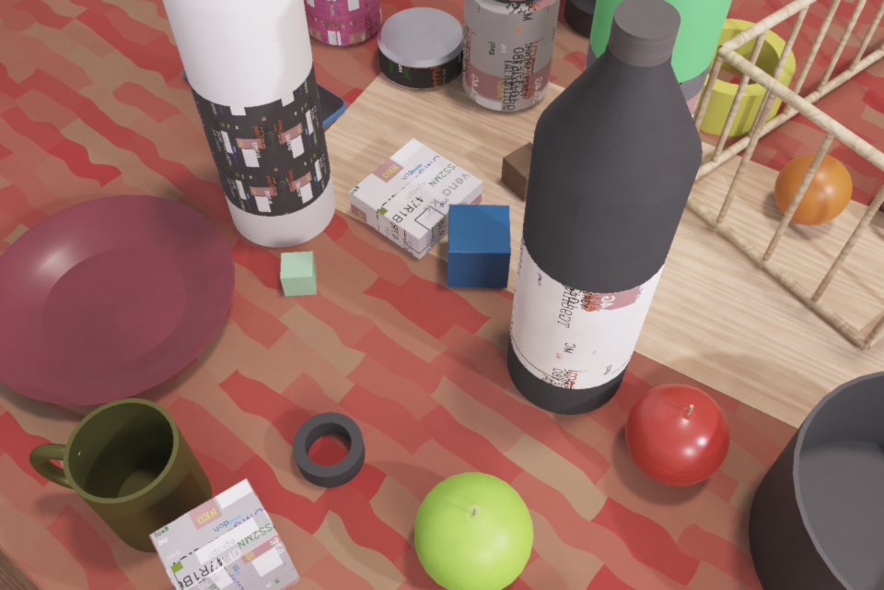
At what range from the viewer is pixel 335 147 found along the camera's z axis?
76.4cm

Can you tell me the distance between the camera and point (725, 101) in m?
0.74

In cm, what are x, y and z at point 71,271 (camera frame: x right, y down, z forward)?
(-29.8, -1.9, 68.3)

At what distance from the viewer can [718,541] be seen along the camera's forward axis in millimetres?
563

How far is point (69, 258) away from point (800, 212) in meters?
0.59

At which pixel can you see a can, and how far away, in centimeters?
(421,48), 78.7 centimeters

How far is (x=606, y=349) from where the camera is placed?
541 mm

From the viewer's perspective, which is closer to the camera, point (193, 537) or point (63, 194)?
point (193, 537)

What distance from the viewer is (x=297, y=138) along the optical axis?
2.016 feet

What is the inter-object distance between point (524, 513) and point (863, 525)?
0.771ft

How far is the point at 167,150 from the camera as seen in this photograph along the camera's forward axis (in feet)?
2.50

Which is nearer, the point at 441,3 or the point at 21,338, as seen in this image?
the point at 21,338

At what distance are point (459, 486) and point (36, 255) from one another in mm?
399

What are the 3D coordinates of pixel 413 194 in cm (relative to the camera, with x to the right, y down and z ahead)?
(-2.3, -8.2, 69.5)

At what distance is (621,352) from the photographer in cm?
55.6

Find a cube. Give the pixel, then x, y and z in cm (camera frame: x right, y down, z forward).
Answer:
(298, 273), at (-11.1, -1.7, 65.6)

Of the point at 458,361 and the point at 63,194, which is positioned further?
the point at 63,194

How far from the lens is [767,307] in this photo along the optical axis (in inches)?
26.24

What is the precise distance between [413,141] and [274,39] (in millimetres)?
209
